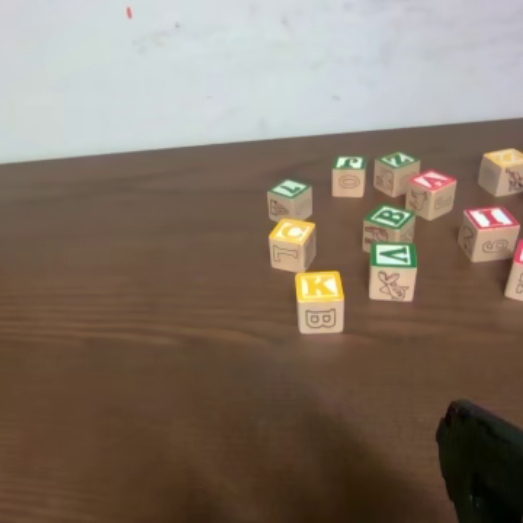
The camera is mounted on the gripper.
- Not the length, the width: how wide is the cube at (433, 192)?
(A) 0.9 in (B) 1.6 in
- B
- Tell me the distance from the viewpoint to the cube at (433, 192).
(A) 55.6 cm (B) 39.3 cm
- B
